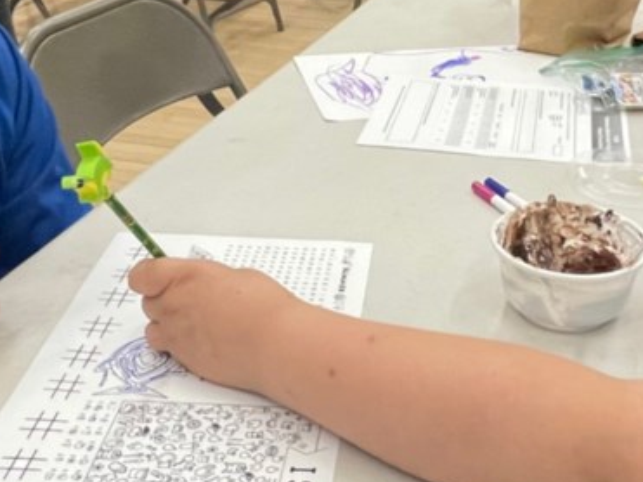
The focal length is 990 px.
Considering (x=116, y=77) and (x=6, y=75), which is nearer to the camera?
(x=6, y=75)

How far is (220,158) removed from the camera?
1204 millimetres

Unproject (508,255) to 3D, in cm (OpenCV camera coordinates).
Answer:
(16, 1, 86)

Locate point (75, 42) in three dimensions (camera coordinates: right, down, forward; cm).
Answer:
(-35, -29, 147)

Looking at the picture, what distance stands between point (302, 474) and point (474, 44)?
1.02 meters

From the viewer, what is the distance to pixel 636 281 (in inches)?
36.8

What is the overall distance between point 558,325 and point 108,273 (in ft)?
1.43

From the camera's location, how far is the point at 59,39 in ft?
4.74

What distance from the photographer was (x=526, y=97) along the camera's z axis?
137 centimetres

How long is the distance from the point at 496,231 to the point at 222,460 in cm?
33

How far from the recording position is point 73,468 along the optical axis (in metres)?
0.75

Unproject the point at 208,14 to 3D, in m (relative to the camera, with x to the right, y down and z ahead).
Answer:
(-0.45, -0.92, 4.02)

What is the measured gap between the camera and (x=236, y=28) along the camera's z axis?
4.04 meters

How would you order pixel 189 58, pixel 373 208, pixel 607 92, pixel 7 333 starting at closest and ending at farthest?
pixel 7 333 → pixel 373 208 → pixel 607 92 → pixel 189 58

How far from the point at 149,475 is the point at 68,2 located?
3.94m

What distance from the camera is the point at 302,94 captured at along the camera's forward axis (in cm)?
139

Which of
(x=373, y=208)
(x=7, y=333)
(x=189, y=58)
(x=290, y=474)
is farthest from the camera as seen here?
(x=189, y=58)

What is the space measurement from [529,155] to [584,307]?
40 cm

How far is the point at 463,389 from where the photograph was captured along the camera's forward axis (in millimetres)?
698

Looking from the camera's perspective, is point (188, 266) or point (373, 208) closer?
point (188, 266)

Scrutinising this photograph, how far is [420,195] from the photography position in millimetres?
1107

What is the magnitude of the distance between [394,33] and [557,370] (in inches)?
41.2

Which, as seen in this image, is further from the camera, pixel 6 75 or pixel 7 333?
pixel 6 75
